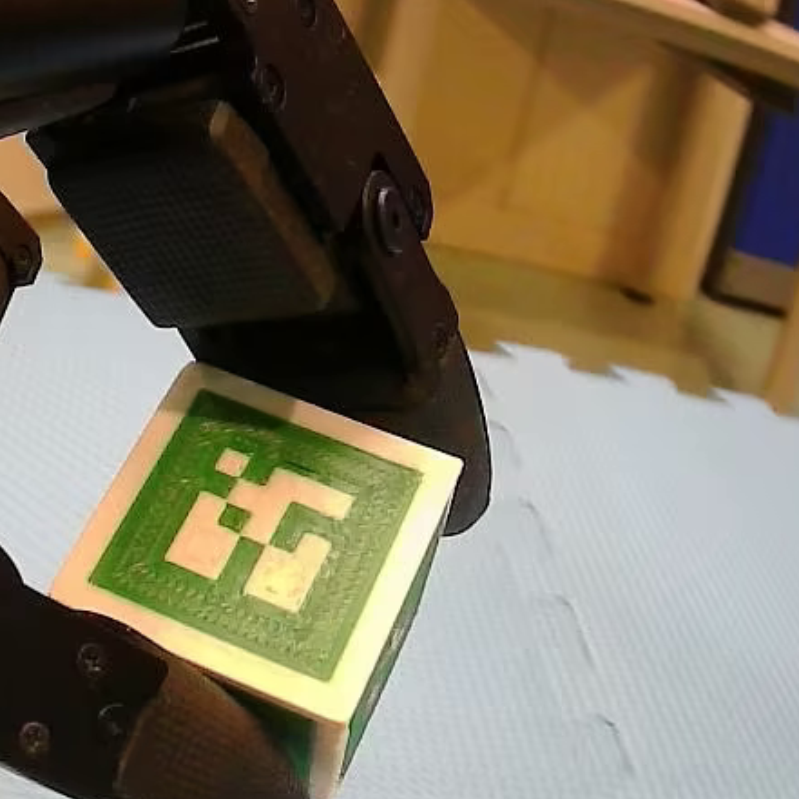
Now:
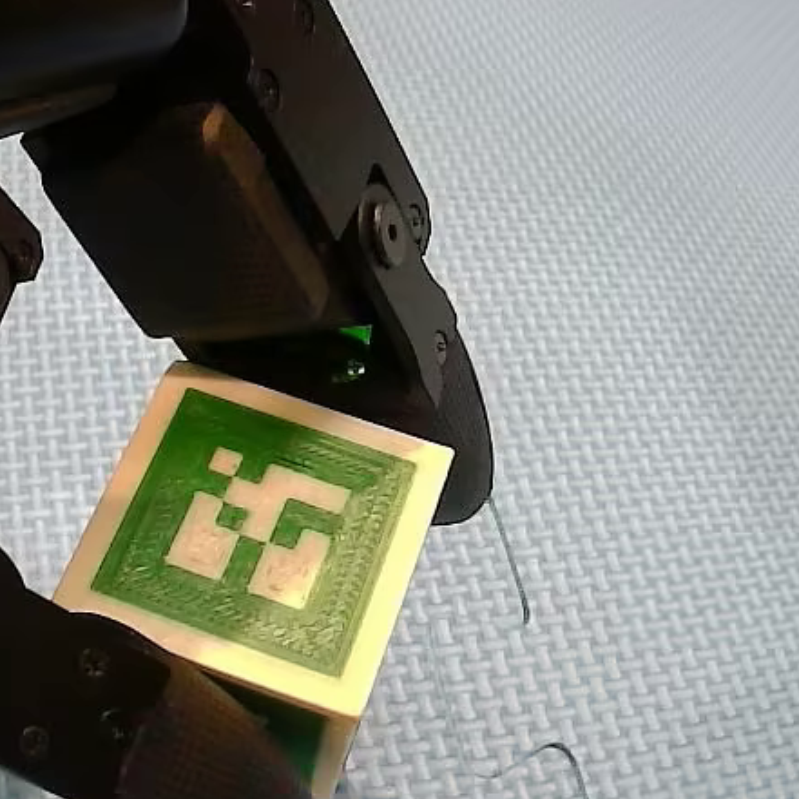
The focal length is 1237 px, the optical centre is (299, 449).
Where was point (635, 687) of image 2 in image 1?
out of view
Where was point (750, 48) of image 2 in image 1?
out of view
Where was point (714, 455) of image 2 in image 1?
out of view
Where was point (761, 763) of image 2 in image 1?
out of view
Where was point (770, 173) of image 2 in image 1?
out of view
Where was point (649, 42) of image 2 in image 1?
out of view
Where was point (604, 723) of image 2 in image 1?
out of view
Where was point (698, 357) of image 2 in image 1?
out of view
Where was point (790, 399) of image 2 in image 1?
out of view
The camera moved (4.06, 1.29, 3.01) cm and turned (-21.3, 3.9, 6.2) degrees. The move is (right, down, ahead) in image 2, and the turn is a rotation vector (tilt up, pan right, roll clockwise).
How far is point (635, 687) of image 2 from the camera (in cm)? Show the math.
In image 1: out of view, so can't triangulate
Depth ≈ 20.8 cm
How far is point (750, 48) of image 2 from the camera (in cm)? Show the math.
In image 1: out of view, so can't triangulate
Depth ≈ 40.3 cm
